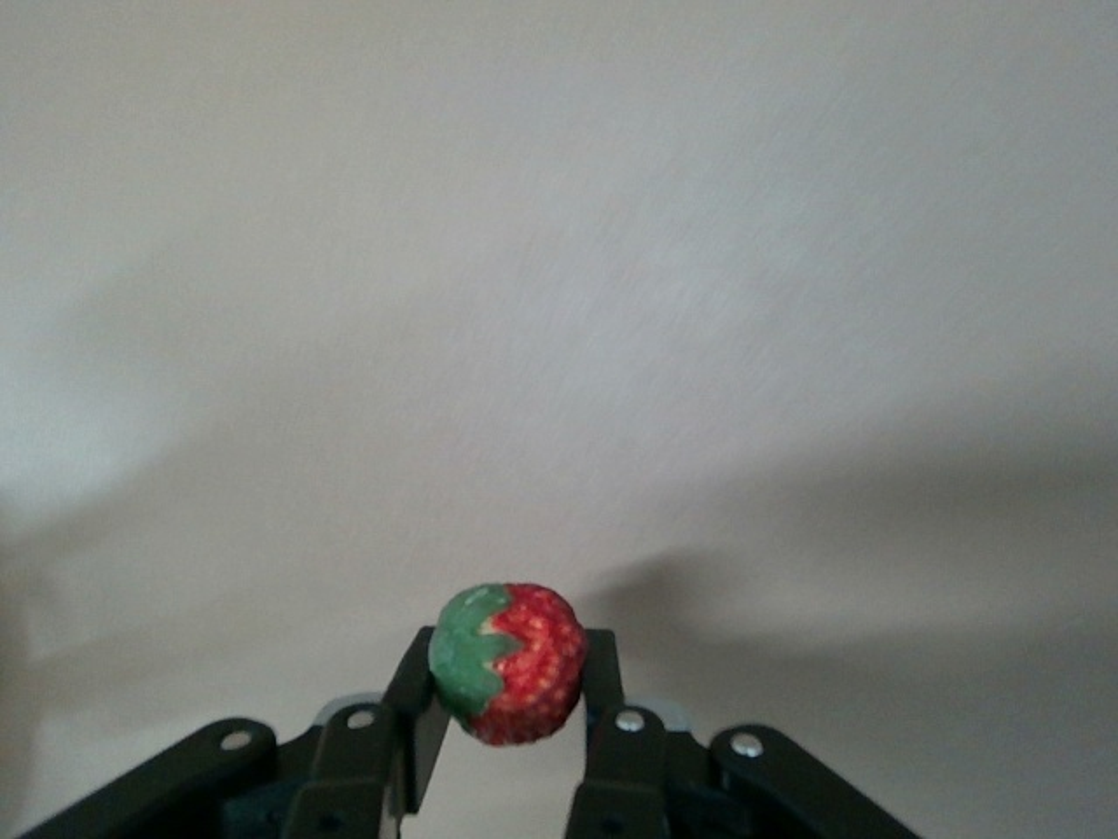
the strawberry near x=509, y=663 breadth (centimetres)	3.1
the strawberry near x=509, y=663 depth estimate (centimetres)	13.2
